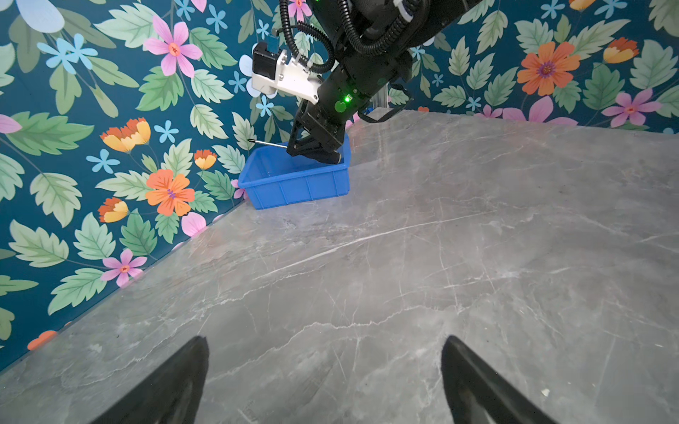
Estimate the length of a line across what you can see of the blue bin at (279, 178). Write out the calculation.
Real span ≈ 19.9 cm
Edges: (238, 181), (349, 165)
Span in pixels = √((349 − 238)² + (181 − 165)²) = 112 px
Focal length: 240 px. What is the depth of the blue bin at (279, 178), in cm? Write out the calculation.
Distance = focal length × real span / span in pixels = 240 × 19.9 / 112 = 42.6 cm
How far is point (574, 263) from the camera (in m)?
0.26
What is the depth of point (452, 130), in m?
0.52
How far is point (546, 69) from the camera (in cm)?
46.2
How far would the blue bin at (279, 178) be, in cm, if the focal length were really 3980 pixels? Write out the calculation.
Distance = focal length × real span / span in pixels = 3980 × 19.9 / 112 = 707.2 cm
